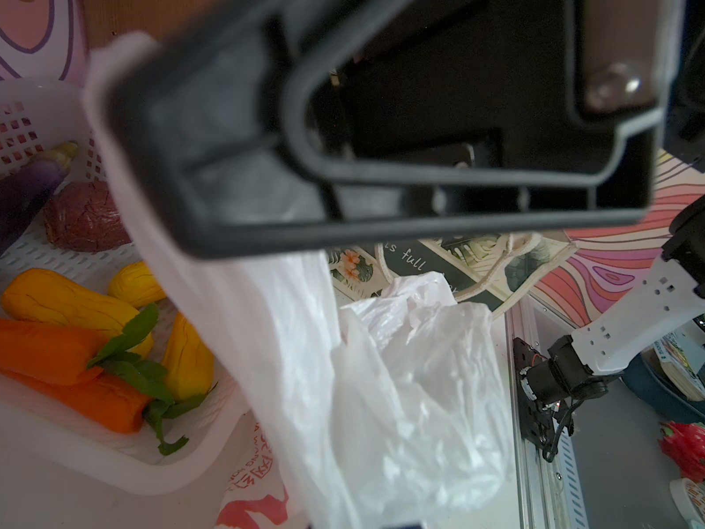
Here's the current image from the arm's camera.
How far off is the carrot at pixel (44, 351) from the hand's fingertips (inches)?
Right now, the carrot at pixel (44, 351) is 10.6 in from the gripper tips.

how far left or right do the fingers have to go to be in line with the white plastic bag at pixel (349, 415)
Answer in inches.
Seen from the wrist camera, the white plastic bag at pixel (349, 415) is offset from the fingertips by 0.1 in left.

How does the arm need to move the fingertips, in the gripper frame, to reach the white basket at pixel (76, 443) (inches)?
The move that takes the tool tip to the white basket at pixel (76, 443), in its own frame, is 6.5 in left, 3.1 in down and 2.0 in forward.

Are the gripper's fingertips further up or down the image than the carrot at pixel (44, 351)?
In the image, the gripper's fingertips appear further down.

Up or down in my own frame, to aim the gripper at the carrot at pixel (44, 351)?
In the gripper frame, the vertical direction toward the carrot at pixel (44, 351) is down.

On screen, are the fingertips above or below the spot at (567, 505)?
In the photo, the fingertips are above the spot at (567, 505).

